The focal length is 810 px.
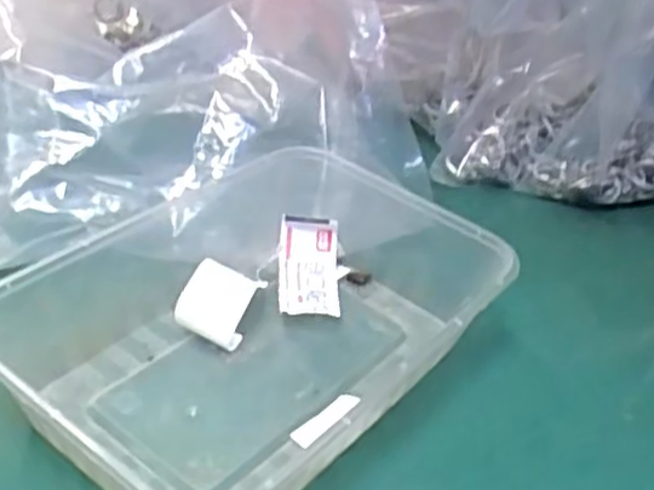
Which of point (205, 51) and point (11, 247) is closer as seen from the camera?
point (11, 247)

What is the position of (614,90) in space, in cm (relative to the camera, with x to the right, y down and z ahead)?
(17.2, -9.3, 48.5)

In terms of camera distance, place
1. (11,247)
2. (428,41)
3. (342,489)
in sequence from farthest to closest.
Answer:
(428,41) > (11,247) > (342,489)

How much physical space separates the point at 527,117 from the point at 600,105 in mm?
53

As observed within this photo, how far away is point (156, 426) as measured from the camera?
33.5 cm

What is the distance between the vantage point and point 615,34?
491 millimetres

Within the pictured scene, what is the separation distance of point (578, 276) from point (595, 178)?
8.6 cm

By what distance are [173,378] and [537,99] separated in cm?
30.9

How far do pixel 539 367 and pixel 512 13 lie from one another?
0.712ft

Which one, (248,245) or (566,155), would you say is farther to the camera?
(566,155)

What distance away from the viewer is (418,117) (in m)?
0.58

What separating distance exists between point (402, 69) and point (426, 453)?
306mm

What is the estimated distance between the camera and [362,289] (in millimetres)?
424

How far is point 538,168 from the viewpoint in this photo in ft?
1.73

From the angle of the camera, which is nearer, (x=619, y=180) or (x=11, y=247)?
(x=11, y=247)

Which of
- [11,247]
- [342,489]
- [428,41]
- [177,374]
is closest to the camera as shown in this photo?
[342,489]

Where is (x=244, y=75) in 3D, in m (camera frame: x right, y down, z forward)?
(-0.048, -0.099, 0.471)

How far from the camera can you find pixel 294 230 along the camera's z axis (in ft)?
1.38

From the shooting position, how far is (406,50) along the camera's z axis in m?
0.55

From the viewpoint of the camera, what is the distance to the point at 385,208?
0.44 m

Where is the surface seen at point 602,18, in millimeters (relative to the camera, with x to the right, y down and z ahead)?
(169, -139, 495)

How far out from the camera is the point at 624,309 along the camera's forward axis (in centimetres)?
43.4

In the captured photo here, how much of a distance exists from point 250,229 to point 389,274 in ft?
0.26
